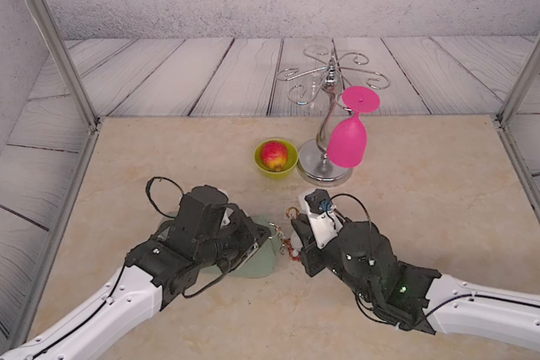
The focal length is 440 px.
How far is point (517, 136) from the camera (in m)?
1.236
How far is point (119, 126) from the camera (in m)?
1.241
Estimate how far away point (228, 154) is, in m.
1.153
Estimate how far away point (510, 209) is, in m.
1.044
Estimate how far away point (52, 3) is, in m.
1.006
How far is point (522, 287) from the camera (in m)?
0.921
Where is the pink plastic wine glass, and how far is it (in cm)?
(348, 139), 91.1 cm
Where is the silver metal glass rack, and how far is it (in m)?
(330, 68), 0.906 m
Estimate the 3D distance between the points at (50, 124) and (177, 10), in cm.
41.6
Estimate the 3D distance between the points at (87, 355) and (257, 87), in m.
0.834
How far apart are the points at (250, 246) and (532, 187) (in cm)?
83.3
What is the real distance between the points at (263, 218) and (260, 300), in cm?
20.2
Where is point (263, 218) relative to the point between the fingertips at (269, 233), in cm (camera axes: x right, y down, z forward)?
-1.1, -2.7, 0.5
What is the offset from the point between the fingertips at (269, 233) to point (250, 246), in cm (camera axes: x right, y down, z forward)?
-2.9, 0.1, -10.3
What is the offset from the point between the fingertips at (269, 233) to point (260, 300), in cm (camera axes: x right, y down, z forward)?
-2.0, 15.5, 9.3
